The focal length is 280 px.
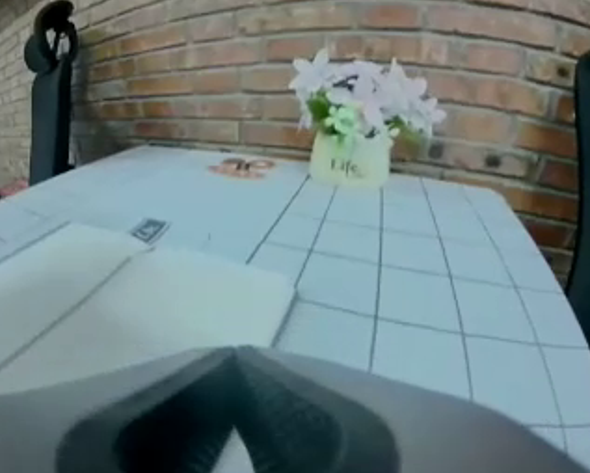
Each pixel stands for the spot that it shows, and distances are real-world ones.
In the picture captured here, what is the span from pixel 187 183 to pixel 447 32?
0.514 m

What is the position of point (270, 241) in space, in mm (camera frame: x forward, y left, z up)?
(292, 25, -5)

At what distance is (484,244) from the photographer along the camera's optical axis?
303 millimetres

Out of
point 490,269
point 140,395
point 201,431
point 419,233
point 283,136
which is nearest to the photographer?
point 140,395

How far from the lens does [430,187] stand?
441 mm

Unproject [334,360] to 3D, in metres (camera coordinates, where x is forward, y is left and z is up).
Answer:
(0.177, -0.027, -0.079)

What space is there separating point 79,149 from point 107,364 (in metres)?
0.995

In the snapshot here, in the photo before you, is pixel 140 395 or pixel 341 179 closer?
pixel 140 395

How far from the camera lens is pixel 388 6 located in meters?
0.397

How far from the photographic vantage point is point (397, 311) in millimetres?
217

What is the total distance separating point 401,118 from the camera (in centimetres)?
35.1

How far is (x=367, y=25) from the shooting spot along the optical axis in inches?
16.64

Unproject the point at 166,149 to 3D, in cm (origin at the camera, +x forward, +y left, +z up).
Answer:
(59.8, 30.3, 20.7)

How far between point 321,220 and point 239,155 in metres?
0.303

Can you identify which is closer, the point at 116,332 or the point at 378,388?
the point at 378,388

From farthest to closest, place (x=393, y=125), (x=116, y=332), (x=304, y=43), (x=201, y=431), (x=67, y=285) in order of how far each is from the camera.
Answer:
(x=304, y=43) > (x=393, y=125) > (x=67, y=285) > (x=116, y=332) > (x=201, y=431)

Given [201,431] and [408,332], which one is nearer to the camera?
[201,431]

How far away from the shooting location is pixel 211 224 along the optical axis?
315mm

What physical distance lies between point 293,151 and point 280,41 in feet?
0.743

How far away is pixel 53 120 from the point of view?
1.352 feet

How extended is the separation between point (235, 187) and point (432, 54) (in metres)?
0.410

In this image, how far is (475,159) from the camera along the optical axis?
0.486 m

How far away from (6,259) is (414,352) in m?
0.402
